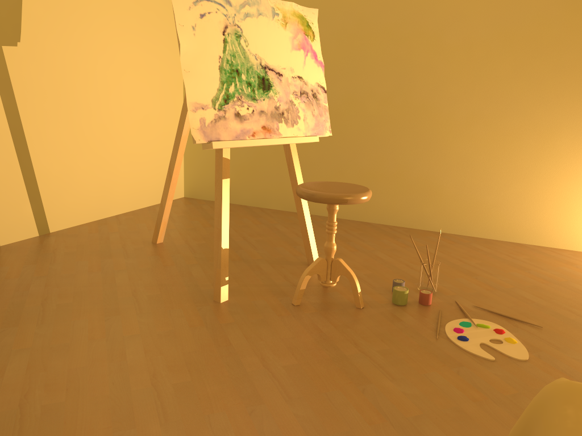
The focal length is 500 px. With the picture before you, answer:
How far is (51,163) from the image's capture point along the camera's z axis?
3.30 metres

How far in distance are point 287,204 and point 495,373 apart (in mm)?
2671

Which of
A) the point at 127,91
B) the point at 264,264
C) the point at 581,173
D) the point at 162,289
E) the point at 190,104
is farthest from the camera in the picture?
the point at 127,91

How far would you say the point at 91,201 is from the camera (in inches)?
144

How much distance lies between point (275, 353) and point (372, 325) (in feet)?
1.62

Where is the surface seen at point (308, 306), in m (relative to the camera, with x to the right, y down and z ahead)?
(0.08, 0.41, 2.35)

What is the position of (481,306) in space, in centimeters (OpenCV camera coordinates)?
(92, 43, 243)

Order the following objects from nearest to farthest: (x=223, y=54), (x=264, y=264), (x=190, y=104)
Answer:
(x=190, y=104)
(x=223, y=54)
(x=264, y=264)

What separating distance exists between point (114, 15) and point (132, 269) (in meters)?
2.00

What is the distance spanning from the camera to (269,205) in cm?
437

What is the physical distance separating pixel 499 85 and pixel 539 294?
5.13ft

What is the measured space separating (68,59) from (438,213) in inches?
111

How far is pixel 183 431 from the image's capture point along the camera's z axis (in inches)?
56.8

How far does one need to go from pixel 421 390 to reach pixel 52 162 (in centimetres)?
273

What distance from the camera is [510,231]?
142 inches

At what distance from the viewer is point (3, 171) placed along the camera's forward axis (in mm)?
2987

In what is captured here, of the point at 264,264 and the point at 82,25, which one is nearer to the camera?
the point at 264,264

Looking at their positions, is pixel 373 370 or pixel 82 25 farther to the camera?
pixel 82 25

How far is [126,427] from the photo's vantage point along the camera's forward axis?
4.75ft

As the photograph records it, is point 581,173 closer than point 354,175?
Yes

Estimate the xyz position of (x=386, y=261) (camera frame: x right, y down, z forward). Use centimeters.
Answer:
(58, 26, 306)

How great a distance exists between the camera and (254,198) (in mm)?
4411

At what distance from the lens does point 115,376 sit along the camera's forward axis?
1.70 meters
